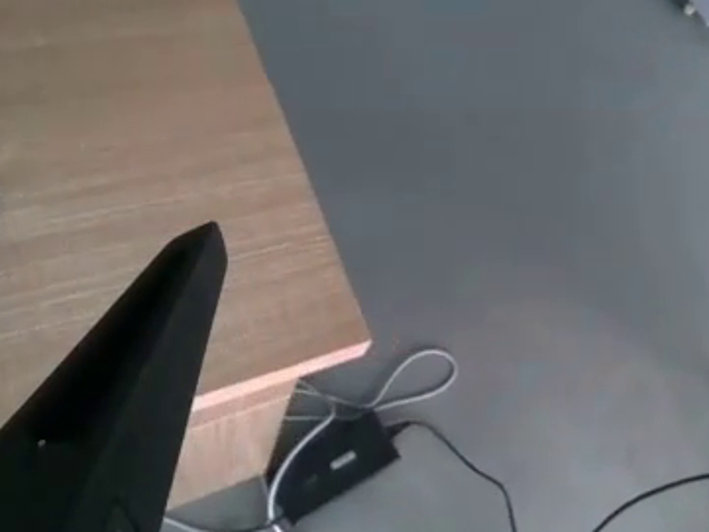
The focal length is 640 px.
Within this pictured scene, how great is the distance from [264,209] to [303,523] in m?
0.766

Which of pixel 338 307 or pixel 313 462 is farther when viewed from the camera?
pixel 313 462

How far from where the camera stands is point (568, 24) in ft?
5.597

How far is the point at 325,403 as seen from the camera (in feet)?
3.729

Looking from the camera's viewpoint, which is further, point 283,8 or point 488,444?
point 283,8

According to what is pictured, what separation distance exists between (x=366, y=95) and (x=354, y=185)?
24.4cm

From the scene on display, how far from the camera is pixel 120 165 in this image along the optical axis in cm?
42.9

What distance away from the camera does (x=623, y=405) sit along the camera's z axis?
127.3 cm

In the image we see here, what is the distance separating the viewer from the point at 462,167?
1.432 m

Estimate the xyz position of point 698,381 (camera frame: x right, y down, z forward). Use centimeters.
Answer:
(75.4, 25.4, 133.4)

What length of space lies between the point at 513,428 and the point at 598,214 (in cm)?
57.0

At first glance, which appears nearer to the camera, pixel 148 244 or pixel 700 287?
pixel 148 244

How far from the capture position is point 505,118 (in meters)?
1.521

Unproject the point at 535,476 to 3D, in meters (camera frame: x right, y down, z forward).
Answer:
(0.341, 0.395, 1.176)

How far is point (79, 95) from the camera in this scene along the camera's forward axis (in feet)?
1.460

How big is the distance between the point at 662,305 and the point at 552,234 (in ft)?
0.985

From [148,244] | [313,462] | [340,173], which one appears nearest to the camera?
[148,244]

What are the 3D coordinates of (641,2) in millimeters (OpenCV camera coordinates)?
(845, -778, 1816)

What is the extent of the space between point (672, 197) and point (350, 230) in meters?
0.841

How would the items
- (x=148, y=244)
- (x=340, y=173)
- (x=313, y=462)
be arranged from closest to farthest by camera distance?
(x=148, y=244) < (x=313, y=462) < (x=340, y=173)

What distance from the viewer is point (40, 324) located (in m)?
0.376

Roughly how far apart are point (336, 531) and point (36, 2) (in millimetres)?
872

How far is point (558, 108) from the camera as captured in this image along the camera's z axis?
61.91 inches
